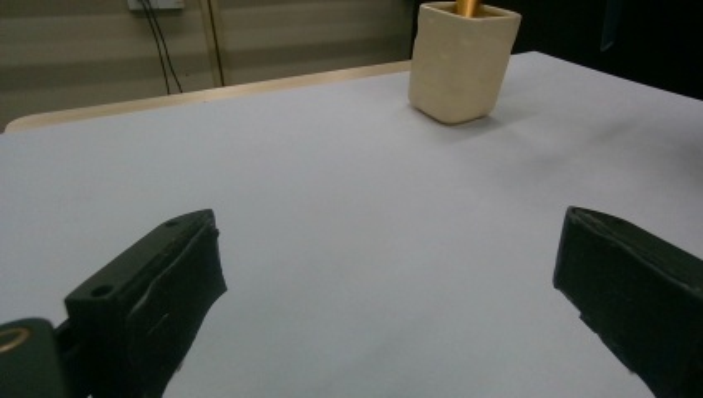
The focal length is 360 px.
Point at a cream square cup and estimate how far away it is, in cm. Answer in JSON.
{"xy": [461, 48], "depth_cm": 34.0}
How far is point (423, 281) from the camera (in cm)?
21.8
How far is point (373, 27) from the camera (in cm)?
173.6
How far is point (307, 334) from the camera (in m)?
0.187
